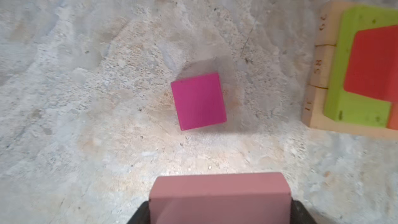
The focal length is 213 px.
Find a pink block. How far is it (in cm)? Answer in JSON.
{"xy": [220, 216], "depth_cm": 8.9}
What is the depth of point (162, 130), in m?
0.150
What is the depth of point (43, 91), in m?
0.145
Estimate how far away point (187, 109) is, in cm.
13.3
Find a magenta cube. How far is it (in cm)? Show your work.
Location: (199, 101)
Edge pixels: (194, 76), (204, 126)
Span in the image = √((204 − 194)² + (126 − 76)²) = 51 px
Real span ≈ 3.0 cm
Distance from the camera = focal length × real span / span in the image = 213 × 3.0 / 51 = 12.5 cm
